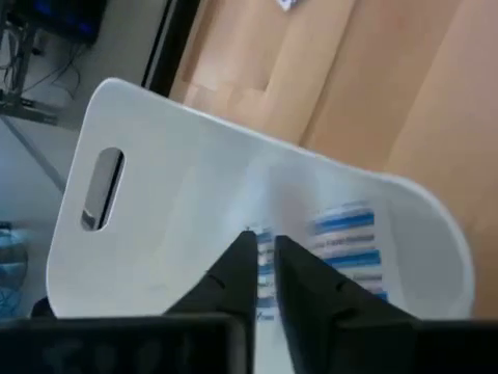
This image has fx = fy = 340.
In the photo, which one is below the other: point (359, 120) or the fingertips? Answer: The fingertips
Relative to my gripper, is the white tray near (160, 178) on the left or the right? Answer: Left
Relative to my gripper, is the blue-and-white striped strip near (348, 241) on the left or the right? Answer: Right
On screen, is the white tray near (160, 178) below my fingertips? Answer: Nope
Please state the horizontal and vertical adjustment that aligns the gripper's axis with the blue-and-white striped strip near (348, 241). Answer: Right: 45 mm; down: 24 mm
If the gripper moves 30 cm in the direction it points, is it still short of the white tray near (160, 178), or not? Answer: Nope
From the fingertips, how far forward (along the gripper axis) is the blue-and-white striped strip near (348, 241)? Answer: Roughly 49 mm
